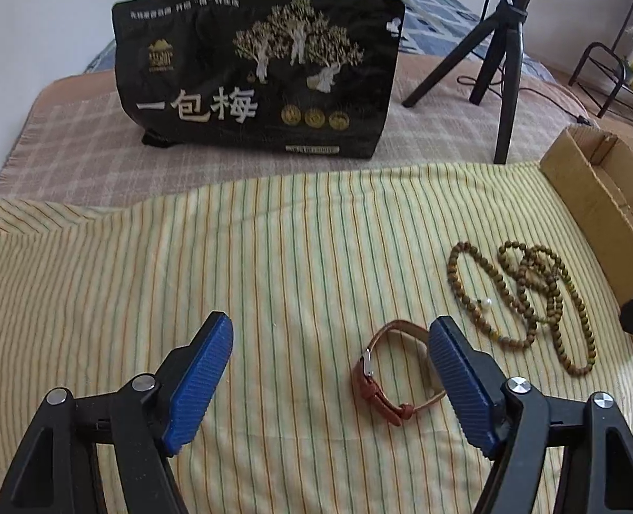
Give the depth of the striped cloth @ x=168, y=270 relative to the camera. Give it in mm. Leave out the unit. 210
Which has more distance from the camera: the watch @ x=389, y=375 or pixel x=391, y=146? pixel x=391, y=146
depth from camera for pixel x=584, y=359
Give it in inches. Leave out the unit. 7.6
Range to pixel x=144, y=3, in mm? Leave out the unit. 166
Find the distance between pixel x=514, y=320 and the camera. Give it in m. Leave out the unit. 0.210
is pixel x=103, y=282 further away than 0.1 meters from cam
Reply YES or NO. YES
